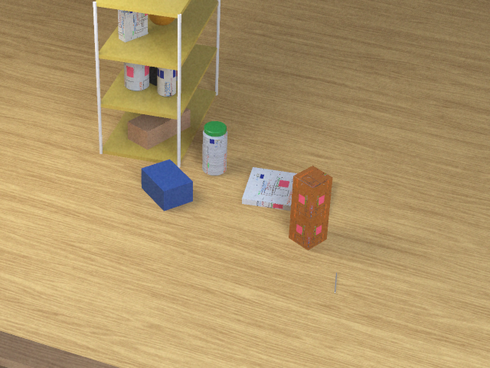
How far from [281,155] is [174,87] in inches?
14.62

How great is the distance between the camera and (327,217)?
299.4 centimetres

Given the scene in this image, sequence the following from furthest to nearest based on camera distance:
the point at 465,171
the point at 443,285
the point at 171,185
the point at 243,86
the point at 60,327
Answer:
the point at 243,86, the point at 465,171, the point at 171,185, the point at 443,285, the point at 60,327

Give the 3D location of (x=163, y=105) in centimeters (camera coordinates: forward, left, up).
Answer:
(324.3, 22.8, 22.0)

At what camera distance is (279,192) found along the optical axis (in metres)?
3.177

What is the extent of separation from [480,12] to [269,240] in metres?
1.575

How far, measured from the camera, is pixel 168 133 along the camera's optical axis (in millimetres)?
3379

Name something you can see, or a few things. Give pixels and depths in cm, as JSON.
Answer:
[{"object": "jar", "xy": [214, 148], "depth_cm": 320.2}]

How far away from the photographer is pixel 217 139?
10.452 feet

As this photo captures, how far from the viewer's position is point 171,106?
127.60 inches

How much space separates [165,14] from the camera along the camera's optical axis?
119.25 inches

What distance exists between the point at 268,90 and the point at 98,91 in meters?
0.660

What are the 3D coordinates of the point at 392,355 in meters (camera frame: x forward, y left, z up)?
(2.692, -0.343, -0.398)

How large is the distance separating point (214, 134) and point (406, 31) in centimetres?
113.6

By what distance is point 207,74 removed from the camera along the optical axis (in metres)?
3.727

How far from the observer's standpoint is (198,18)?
3346 millimetres

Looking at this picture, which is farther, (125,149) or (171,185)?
(125,149)

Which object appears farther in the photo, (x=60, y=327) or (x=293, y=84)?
(x=293, y=84)
